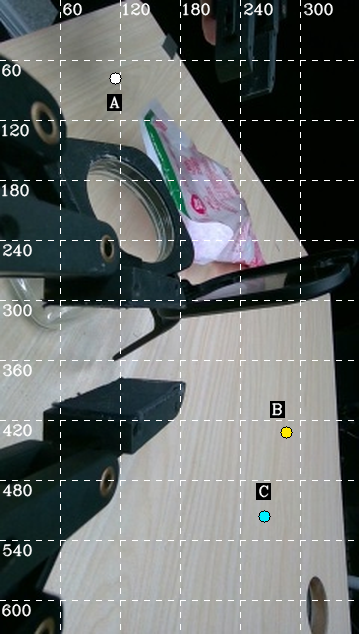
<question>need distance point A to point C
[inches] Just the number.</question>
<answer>18.0</answer>
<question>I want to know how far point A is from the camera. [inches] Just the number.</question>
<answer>13.1</answer>
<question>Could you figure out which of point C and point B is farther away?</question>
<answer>point B</answer>
